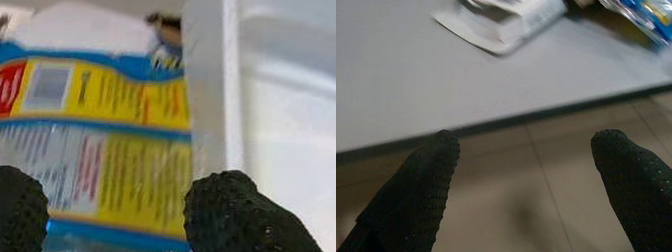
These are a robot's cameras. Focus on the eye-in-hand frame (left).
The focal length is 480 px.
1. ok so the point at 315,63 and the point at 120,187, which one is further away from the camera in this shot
the point at 315,63
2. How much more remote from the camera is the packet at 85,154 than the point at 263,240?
approximately 7.8 centimeters
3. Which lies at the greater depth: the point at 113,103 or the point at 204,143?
the point at 113,103
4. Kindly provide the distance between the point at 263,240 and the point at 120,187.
approximately 7.8 centimeters
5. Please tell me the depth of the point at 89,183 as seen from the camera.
approximately 14.6 centimeters
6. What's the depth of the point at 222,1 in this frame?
approximately 15.2 centimeters
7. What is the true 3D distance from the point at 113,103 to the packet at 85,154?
approximately 2.5 centimeters
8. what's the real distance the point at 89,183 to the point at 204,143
approximately 3.7 centimeters
